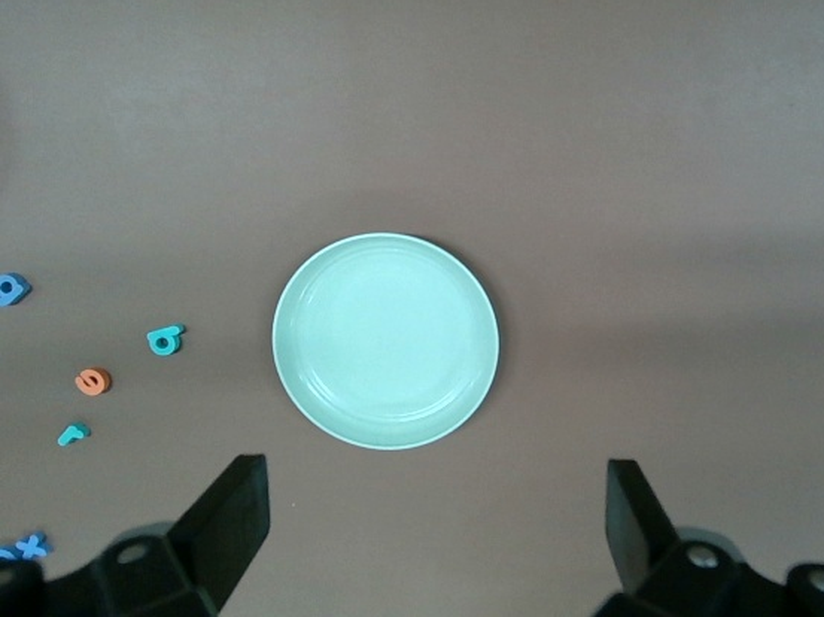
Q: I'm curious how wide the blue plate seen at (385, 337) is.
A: around 7.8 inches
